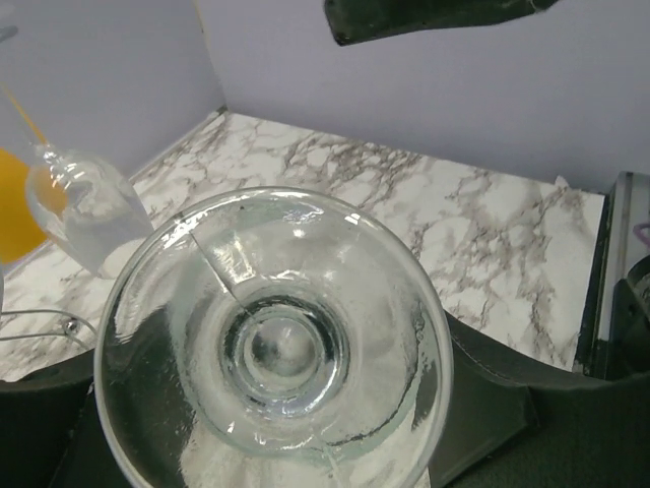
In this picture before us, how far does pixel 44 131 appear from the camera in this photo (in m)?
0.575

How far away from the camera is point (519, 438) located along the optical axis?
0.062 m

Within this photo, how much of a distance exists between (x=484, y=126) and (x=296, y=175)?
31.0 cm

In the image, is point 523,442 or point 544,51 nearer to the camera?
point 523,442

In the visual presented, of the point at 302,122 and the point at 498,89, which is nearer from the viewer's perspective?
the point at 498,89

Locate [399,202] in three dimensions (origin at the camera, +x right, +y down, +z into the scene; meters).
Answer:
(0.105, -0.068, 0.590)

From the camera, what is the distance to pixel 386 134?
2.363 ft

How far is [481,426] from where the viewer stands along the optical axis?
0.251 feet

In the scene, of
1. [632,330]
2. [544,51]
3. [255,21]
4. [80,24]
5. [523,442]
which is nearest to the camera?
[523,442]

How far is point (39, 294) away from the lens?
54.1 centimetres

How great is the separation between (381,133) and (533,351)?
45.9 cm

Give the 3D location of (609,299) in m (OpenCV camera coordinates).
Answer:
(0.319, 0.057, 0.447)

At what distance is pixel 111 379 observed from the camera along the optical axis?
7.9cm

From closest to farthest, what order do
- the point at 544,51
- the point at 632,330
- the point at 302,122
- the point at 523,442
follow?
the point at 523,442
the point at 632,330
the point at 544,51
the point at 302,122

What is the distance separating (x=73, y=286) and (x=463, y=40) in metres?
0.639

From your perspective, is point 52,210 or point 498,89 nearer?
point 52,210

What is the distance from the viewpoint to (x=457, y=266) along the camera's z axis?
499mm

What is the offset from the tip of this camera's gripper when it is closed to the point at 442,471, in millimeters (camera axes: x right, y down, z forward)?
(37, 39, -46)

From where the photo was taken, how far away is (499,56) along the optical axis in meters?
0.543

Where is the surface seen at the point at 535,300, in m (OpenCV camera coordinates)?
(0.239, 0.059, 0.456)

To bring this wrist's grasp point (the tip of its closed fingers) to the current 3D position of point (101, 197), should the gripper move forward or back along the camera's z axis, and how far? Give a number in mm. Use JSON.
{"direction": "forward", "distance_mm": 142}

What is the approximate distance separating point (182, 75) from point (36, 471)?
32.25 inches

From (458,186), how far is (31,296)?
62.7 centimetres

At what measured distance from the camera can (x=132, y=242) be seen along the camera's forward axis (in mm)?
320

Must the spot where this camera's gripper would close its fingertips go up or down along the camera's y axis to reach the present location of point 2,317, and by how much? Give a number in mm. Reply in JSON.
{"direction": "down", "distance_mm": 72}

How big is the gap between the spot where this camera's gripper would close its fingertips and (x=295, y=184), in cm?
51.4

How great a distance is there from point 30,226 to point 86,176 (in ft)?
0.409
